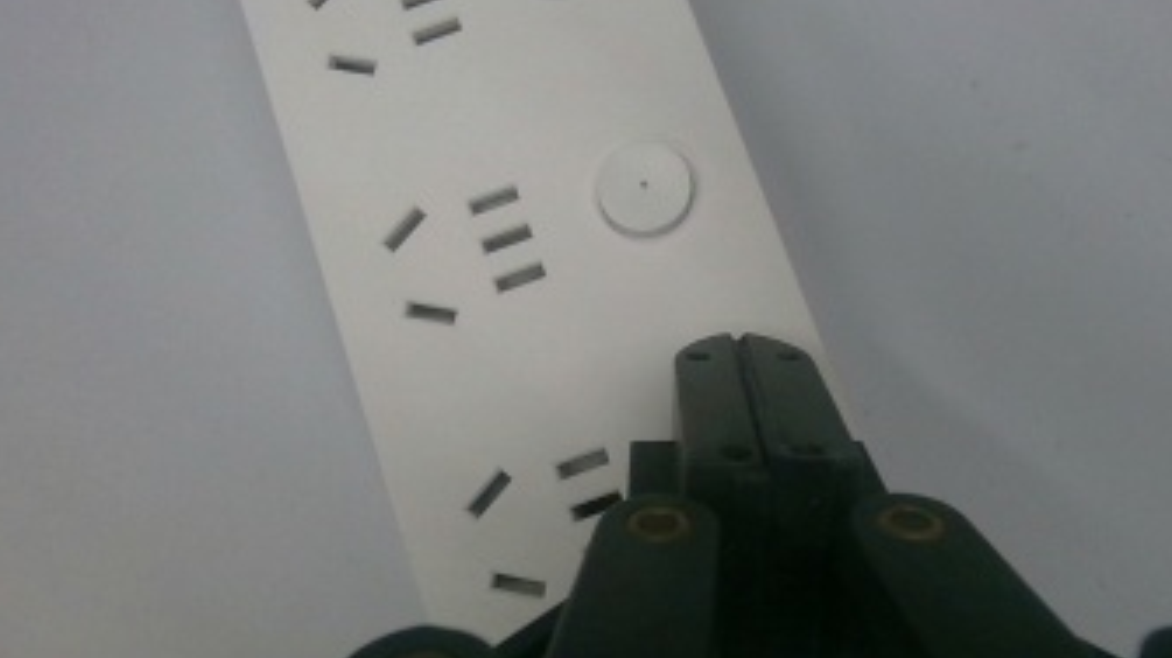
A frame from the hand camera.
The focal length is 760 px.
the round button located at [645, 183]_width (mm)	14
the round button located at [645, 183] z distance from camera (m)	0.11
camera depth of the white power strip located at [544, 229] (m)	0.11
